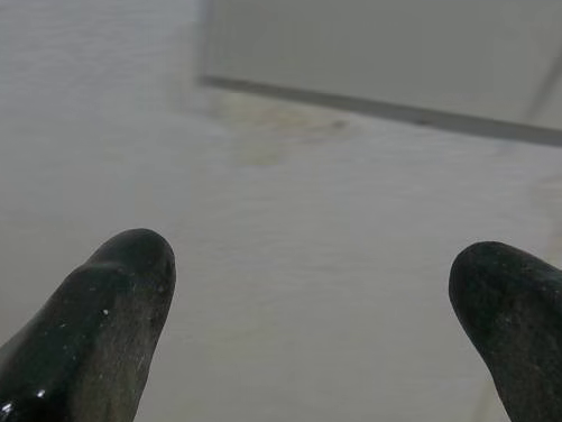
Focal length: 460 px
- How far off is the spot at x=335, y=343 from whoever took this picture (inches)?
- About 15.1 in.
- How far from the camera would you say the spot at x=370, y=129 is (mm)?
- It's 297 mm away.
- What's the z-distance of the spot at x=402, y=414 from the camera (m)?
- The camera is 0.419 m from the spot at x=402, y=414.
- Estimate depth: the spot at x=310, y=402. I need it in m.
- Approximately 0.415 m.
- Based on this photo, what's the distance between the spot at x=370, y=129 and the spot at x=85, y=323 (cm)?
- Somewhere around 25.8 cm.
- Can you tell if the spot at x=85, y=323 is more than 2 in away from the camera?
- yes
